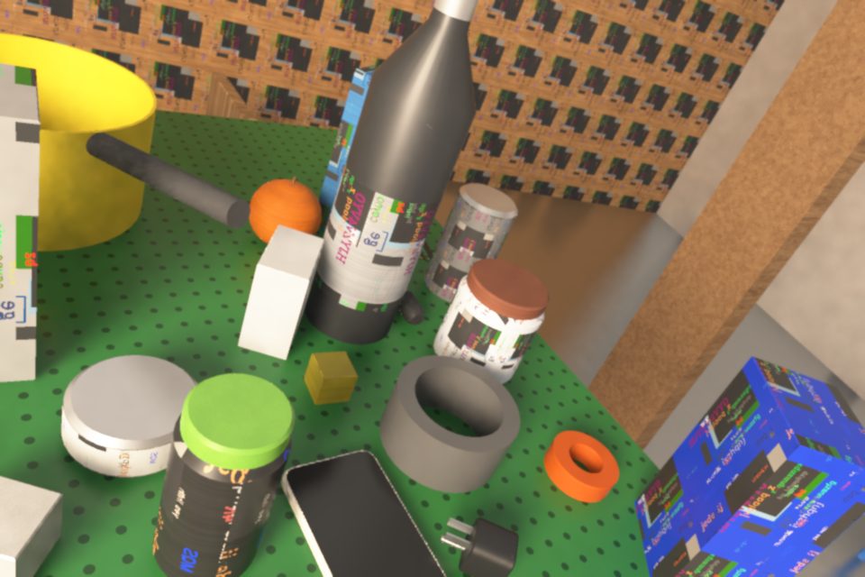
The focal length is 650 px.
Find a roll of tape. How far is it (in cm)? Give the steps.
Pixel: (575, 477)
Endpoints: (550, 446), (612, 487)
Span in pixels = sqrt((612 - 550)**2 + (487 - 446)**2) = 74 px
Physical span ~ 5.9 cm
Distance from the camera = focal length * physical span / span in pixels = 650 * 5.9 / 74 = 51.8 cm
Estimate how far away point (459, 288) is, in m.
0.60
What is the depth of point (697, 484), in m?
0.48
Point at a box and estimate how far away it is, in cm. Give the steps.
Pixel: (280, 291)
Endpoints: (261, 351), (297, 230)
Span in pixels = sqrt((297 - 261)**2 + (351 - 230)**2) = 126 px
Physical span ~ 10.8 cm
Distance from the camera = focal length * physical span / span in pixels = 650 * 10.8 / 126 = 55.7 cm
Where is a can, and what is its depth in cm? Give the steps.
Pixel: (469, 236)
Endpoints: (442, 299), (494, 188)
Span in pixels = sqrt((494 - 442)**2 + (299 - 188)**2) = 123 px
Physical span ~ 13.3 cm
Distance from the camera = focal length * physical span / span in pixels = 650 * 13.3 / 123 = 70.3 cm
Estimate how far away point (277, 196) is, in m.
0.65
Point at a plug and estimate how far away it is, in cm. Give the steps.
Pixel: (484, 548)
Endpoints: (446, 533), (514, 563)
Span in pixels = sqrt((514 - 446)**2 + (563 - 533)**2) = 74 px
Physical span ~ 4.9 cm
Distance from the camera = focal length * physical span / span in pixels = 650 * 4.9 / 74 = 43.0 cm
